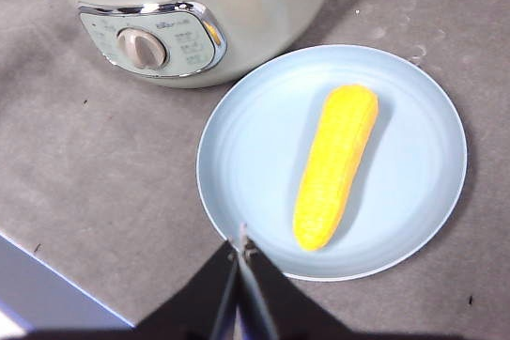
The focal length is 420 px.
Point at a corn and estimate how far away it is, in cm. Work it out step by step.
Pixel: (349, 111)
Opposite edges: (304, 248), (358, 86)
Size in the image = √((358 − 304)² + (248 − 86)²) = 171 px
True size ≈ 12.9 cm
Distance from the camera = focal length × true size ÷ size in the image = 420 × 12.9 ÷ 171 = 31.7 cm
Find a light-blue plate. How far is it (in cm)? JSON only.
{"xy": [257, 134], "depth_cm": 36.7}
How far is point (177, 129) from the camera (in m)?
0.40
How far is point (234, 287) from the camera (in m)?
0.11
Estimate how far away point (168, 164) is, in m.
0.38
